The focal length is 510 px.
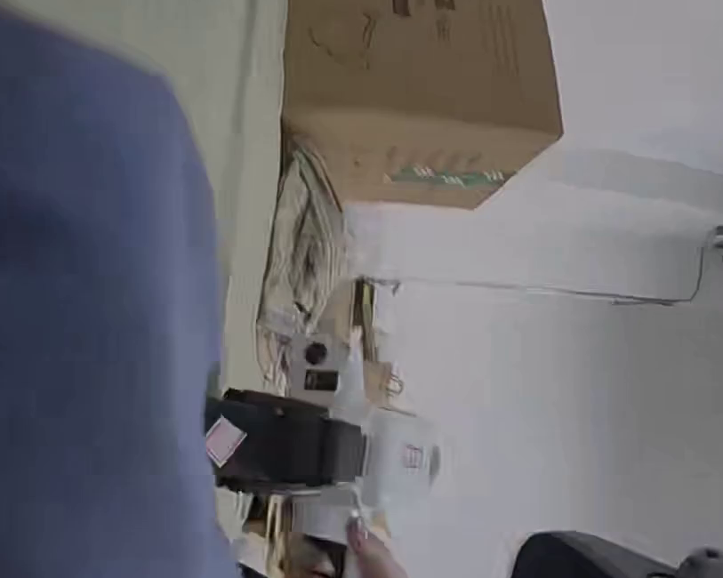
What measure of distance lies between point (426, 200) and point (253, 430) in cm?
107.2

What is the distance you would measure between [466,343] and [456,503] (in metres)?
1.108

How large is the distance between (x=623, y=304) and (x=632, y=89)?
2420 millimetres

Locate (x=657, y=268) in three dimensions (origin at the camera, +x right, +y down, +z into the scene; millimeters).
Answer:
(2301, -165, 3552)

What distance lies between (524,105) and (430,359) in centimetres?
274.6

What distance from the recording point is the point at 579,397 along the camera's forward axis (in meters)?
3.522

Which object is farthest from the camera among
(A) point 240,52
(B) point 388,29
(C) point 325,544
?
(B) point 388,29

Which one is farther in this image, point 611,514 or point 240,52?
point 611,514

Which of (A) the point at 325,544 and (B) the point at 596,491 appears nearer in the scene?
(A) the point at 325,544

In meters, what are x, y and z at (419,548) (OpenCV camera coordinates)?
(0.476, 1.779, 3.248)

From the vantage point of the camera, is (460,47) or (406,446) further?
(460,47)

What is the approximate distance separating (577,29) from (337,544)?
1.598 m

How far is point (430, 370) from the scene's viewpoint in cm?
343.6

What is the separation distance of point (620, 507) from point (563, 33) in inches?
135.85

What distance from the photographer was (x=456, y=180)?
1.082m

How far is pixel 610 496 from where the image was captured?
3441 mm

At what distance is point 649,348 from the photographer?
3.639 meters

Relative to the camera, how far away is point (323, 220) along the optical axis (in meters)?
0.804

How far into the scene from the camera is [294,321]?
0.742 metres

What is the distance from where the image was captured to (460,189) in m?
1.144

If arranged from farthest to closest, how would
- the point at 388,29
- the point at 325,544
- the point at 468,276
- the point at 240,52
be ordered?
the point at 468,276, the point at 388,29, the point at 240,52, the point at 325,544

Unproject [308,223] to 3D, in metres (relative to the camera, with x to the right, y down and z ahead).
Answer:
(-0.081, -0.102, 0.783)

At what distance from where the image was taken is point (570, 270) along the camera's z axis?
348.6cm
